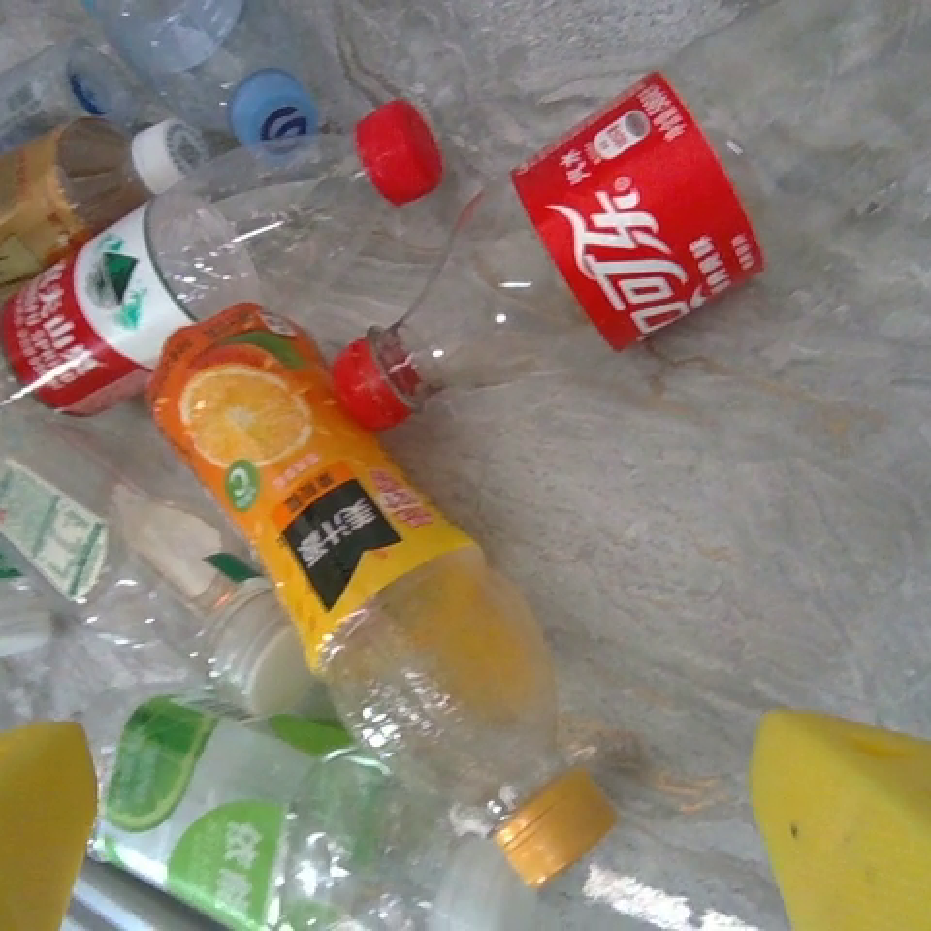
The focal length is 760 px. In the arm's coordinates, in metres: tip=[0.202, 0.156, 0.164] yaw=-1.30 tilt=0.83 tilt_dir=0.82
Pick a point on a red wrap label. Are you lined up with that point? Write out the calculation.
Red wrap label: pixel (633, 208)
Spot straight below the gripper: (679, 686)
Offset right in the picture: about 0.013 m (measured in the arm's xy plane; from this camera angle, the point appears left of the landing spot)
Offset up in the picture: about 0.118 m
Picture right, in the arm's axes = (cos(yaw), sin(yaw)) = (cos(-1.30), sin(-1.30)) = (0.267, -0.964)
Picture up, in the arm's axes = (-sin(yaw), cos(yaw)) = (0.964, 0.267)
Move = offset right * picture right + offset up * picture up = 0.013 * (0.267, -0.964) + 0.118 * (0.964, 0.267) = (0.117, 0.019) m
Target = tip + move = (0.202, 0.156) + (0.117, 0.019) = (0.319, 0.175) m
Length of the move = sqrt(0.117^2 + 0.019^2) = 0.119 m
Lined up (within 0.02 m)? 0.119 >= 0.02, so no
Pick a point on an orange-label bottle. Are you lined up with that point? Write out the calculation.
Orange-label bottle: pixel (336, 522)
Spot straight below the gripper: (679, 686)
Offset right in the picture: about -0.079 m
Offset up in the picture: about 0.049 m
Picture right, in the arm's axes = (cos(yaw), sin(yaw)) = (cos(-1.30), sin(-1.30)) = (0.267, -0.964)
Picture up, in the arm's axes = (-sin(yaw), cos(yaw)) = (0.964, 0.267)
Move = offset right * picture right + offset up * picture up = -0.079 * (0.267, -0.964) + 0.049 * (0.964, 0.267) = (0.026, 0.089) m
Target = tip + move = (0.202, 0.156) + (0.026, 0.089) = (0.228, 0.245) m
Length of the move = sqrt(0.026^2 + 0.089^2) = 0.093 m
Lined up (within 0.02 m)? 0.093 >= 0.02, so no
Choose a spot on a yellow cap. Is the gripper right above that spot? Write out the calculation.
Yellow cap: pixel (569, 815)
Spot straight below the gripper: (679, 686)
Offset right in the picture: about -0.021 m
Offset up in the picture: about -0.028 m
Picture right, in the arm's axes = (cos(yaw), sin(yaw)) = (cos(-1.30), sin(-1.30)) = (0.267, -0.964)
Picture up, in the arm's axes = (-sin(yaw), cos(yaw)) = (0.964, 0.267)
Move = offset right * picture right + offset up * picture up = -0.021 * (0.267, -0.964) + (-0.028) * (0.964, 0.267) = (-0.033, 0.013) m
Target = tip + move = (0.202, 0.156) + (-0.033, 0.013) = (0.169, 0.169) m
Length of the move = sqrt((-0.033)^2 + 0.013^2) = 0.035 m
Lined up (within 0.02 m)? 0.035 >= 0.02, so no
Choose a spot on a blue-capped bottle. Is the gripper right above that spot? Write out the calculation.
Blue-capped bottle: pixel (220, 59)
Spot straight below the gripper: (679, 686)
Offset right in the picture: about -0.144 m
Offset up in the picture: about 0.245 m
Picture right, in the arm's axes = (cos(yaw), sin(yaw)) = (cos(-1.30), sin(-1.30)) = (0.267, -0.964)
Picture up, in the arm's axes = (-sin(yaw), cos(yaw)) = (0.964, 0.267)
Move = offset right * picture right + offset up * picture up = -0.144 * (0.267, -0.964) + 0.245 * (0.964, 0.267) = (0.198, 0.204) m
Target = tip + move = (0.202, 0.156) + (0.198, 0.204) = (0.400, 0.360) m
Length of the move = sqrt(0.198^2 + 0.204^2) = 0.284 m
Lined up (within 0.02 m)? 0.284 >= 0.02, so no
